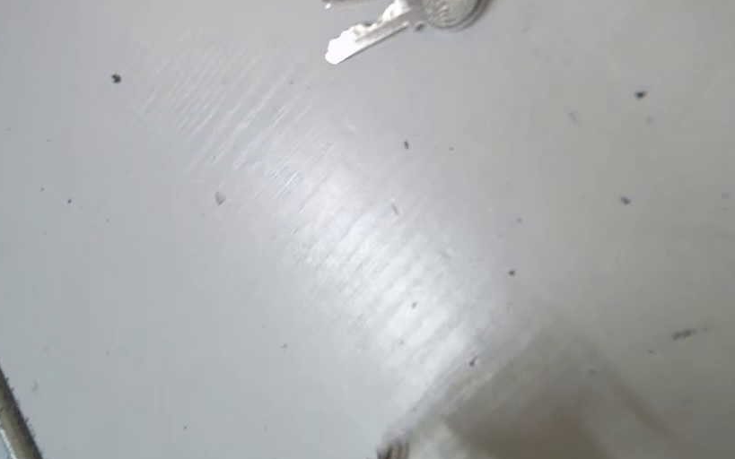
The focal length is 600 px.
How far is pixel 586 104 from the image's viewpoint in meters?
0.11

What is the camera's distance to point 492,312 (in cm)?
12.5

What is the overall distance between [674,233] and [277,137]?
8.8 cm

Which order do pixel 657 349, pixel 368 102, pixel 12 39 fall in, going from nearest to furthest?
pixel 657 349 < pixel 368 102 < pixel 12 39

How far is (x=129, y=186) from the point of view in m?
0.17

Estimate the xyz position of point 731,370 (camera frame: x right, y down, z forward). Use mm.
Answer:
(63, 22, 106)

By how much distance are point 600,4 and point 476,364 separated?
0.233 ft

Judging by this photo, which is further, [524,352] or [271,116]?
[271,116]

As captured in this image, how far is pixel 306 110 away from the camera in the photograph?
142 mm

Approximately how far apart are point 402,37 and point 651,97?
52 millimetres

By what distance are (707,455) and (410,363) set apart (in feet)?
0.18

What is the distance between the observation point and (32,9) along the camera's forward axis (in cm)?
18.6

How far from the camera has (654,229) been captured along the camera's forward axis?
0.11 m

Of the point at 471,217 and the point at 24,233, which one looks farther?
the point at 24,233

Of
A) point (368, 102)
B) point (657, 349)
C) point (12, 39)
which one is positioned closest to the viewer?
point (657, 349)

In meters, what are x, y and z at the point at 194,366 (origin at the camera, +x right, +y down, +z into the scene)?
(-0.045, 0.032, 0.162)

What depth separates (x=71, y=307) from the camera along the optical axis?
0.18m

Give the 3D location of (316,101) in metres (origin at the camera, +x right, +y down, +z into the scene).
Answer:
(-0.012, -0.029, 0.140)

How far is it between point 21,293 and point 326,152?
0.12m

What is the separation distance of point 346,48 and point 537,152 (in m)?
0.05

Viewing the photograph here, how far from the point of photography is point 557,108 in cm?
11.6

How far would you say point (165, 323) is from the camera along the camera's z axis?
0.545ft

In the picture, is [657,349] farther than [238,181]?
No
